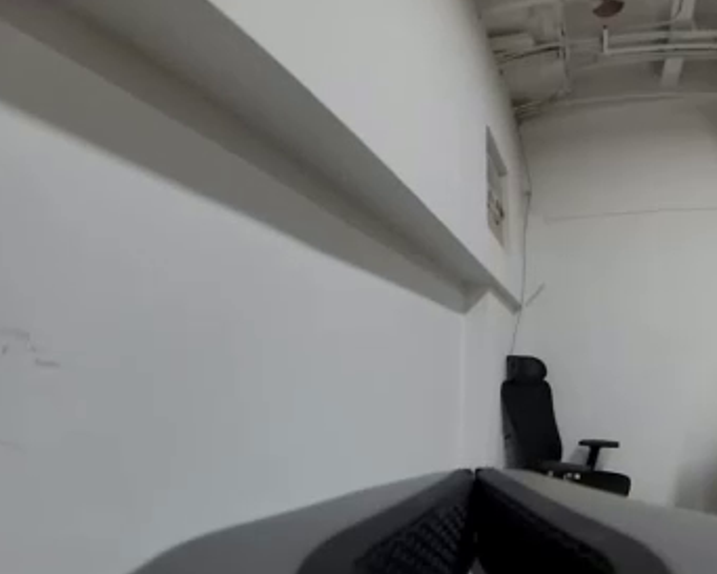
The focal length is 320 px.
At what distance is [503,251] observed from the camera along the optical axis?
1429mm

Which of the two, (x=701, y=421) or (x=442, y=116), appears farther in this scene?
(x=701, y=421)

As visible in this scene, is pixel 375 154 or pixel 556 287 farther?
pixel 556 287

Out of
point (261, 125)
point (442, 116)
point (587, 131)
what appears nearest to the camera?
point (261, 125)

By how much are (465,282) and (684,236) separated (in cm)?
152.3

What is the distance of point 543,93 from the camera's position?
1.835 m

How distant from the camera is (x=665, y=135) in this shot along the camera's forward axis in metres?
1.422

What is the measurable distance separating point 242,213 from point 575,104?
97.83 inches

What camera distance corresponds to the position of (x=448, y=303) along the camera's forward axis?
1.224 metres

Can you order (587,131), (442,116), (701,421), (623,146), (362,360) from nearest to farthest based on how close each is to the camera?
(362,360)
(442,116)
(701,421)
(623,146)
(587,131)

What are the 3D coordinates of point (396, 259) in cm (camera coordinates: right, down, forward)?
(10.8, -8.1, 92.9)

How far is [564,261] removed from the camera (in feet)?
5.651

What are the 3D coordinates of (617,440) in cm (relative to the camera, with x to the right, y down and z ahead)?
(143.4, 89.9, 126.6)

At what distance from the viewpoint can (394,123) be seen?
2.126 feet

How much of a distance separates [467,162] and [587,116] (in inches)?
67.33

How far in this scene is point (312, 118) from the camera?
20.51 inches

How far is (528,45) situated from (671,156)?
1.246m

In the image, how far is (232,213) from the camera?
53.0 cm

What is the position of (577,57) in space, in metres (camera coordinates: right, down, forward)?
(1.282, -1.563, 1.480)

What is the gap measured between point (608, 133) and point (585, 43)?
690mm

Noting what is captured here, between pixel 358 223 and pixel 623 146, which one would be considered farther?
pixel 623 146

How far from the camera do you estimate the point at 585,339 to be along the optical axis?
60.33 inches

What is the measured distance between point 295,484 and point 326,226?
53.2cm
